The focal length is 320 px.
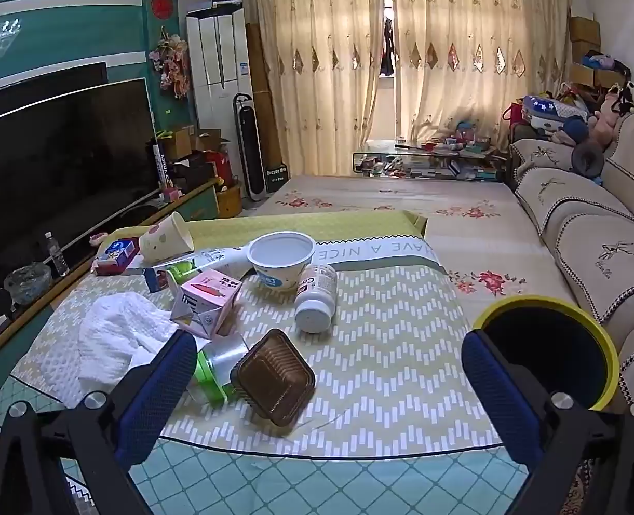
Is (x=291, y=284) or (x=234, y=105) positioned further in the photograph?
(x=234, y=105)

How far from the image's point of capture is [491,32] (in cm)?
188.3

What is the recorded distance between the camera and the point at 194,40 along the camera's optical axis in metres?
2.10

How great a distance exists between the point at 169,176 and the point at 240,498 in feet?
7.46

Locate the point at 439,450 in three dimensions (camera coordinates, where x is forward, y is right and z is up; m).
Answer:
(0.218, 0.101, -0.163)

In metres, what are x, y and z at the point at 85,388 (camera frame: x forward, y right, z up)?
(0.233, -0.227, -0.130)

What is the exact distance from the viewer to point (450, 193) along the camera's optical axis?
81.58 inches

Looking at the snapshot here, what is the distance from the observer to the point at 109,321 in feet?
0.96

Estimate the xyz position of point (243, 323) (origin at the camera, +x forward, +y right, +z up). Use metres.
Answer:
(0.384, -0.091, -0.081)

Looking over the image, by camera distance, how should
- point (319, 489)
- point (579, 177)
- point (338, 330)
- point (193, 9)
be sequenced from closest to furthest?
point (319, 489) → point (338, 330) → point (579, 177) → point (193, 9)

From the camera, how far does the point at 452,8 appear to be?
1889 millimetres

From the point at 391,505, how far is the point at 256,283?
1.118 feet

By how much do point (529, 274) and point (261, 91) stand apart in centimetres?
263.9

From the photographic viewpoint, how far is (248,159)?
254.7cm

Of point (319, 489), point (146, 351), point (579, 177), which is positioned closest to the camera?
point (319, 489)

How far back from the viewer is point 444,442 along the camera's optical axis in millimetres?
224

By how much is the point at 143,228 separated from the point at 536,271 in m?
1.50

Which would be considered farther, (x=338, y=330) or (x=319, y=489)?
(x=338, y=330)

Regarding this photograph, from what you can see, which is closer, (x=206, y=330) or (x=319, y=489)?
(x=319, y=489)

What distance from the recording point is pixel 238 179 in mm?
2675

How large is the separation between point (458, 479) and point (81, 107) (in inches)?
85.67

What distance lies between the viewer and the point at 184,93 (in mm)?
2266

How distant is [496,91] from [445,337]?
9.031 feet
